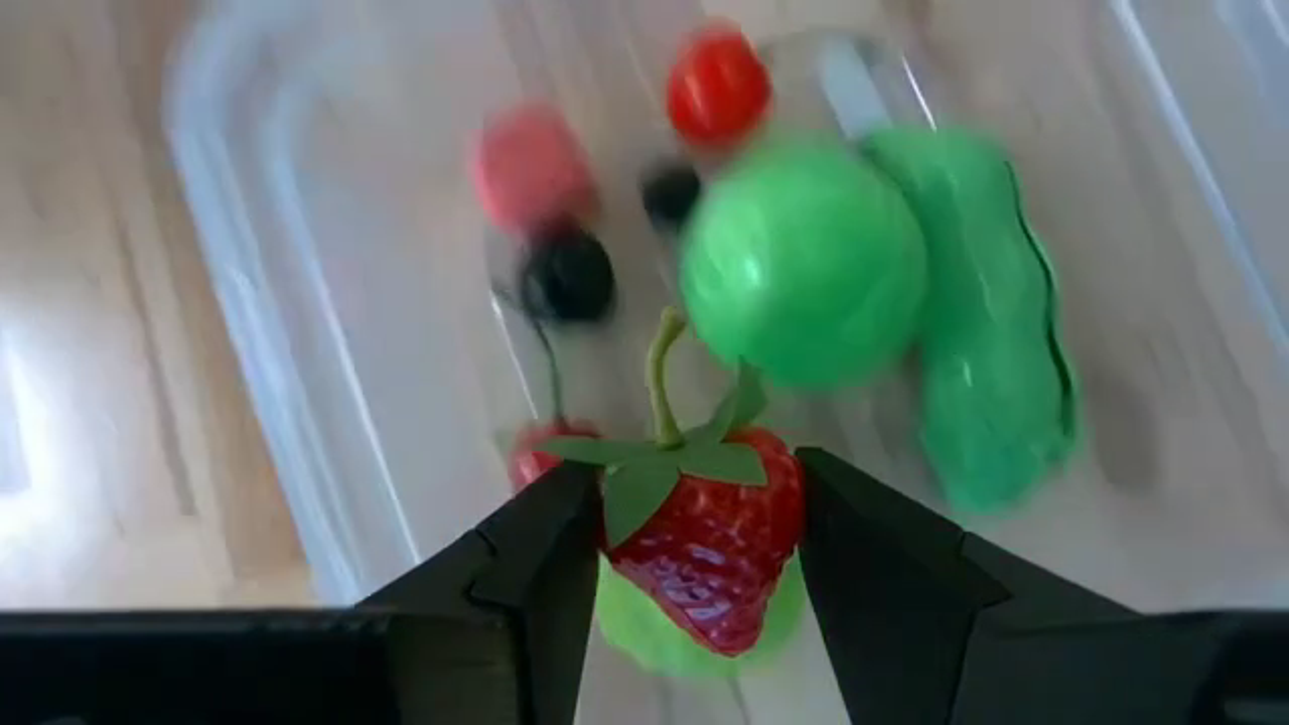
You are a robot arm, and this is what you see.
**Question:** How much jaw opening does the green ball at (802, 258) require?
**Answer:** I'd put it at 4.8 centimeters.

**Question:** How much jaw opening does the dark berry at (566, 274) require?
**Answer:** I'd put it at 2.1 centimeters.

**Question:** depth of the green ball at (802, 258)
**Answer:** Approximately 12.2 centimeters.

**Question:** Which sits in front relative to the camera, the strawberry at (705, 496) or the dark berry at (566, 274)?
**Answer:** It's the strawberry.

